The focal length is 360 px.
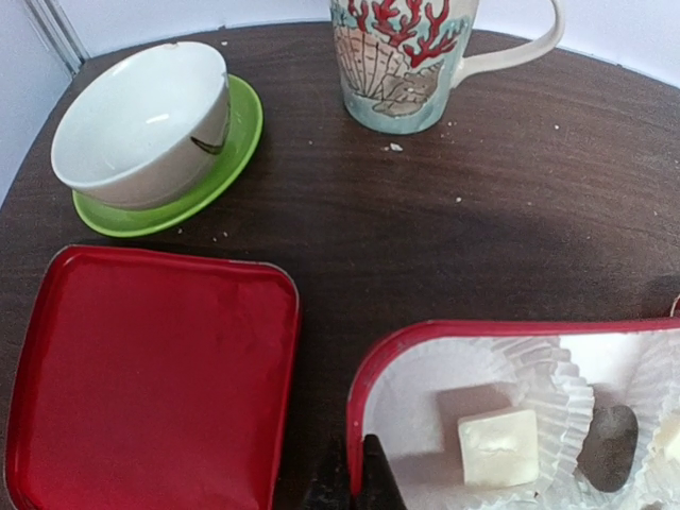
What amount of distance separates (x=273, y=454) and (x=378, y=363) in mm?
98

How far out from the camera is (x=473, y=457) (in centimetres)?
10.2

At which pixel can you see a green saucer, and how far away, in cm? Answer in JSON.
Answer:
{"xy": [247, 119], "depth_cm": 22.0}

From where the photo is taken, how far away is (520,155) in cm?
22.5

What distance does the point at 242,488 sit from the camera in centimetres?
14.7

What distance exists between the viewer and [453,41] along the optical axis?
6.37 inches

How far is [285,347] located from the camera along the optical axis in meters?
0.174

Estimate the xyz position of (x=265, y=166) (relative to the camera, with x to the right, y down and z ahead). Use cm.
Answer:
(-5.5, -6.5, 22.3)

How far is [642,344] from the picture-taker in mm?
110

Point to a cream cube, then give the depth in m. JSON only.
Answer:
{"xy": [497, 446], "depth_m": 0.102}

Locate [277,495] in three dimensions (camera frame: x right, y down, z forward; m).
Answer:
(-0.035, 0.112, 0.147)

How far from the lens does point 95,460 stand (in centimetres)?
14.8

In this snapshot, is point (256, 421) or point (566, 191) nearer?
point (256, 421)

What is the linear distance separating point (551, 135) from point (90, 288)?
1.137ft

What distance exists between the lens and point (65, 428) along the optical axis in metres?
0.155

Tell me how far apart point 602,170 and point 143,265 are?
0.330 m

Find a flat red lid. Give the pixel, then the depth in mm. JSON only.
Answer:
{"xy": [149, 373], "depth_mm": 170}

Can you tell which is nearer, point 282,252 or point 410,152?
point 282,252

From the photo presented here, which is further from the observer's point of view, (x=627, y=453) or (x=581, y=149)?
(x=581, y=149)

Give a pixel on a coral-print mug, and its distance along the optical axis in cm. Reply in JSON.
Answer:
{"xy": [410, 52], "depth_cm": 16.4}

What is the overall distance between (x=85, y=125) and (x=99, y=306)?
0.384ft
